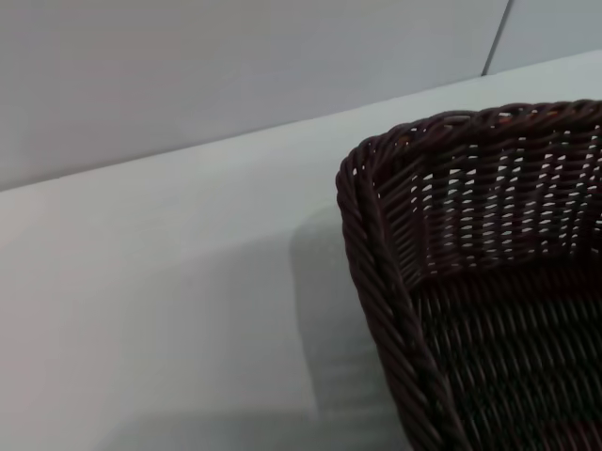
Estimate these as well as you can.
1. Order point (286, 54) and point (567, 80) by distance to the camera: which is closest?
point (286, 54)
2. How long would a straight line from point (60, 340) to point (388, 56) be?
27.8 centimetres
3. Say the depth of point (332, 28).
36.4 centimetres
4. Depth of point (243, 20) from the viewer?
33.6 centimetres
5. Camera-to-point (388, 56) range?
40.2 centimetres
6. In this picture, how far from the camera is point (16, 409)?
29.2 centimetres
